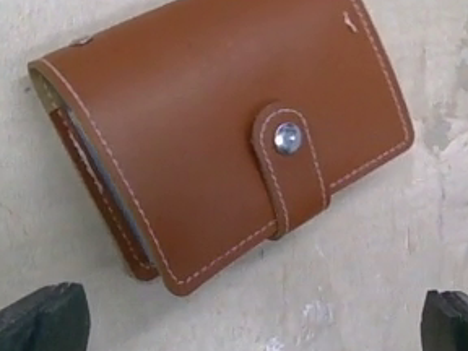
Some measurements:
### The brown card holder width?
10.5 centimetres

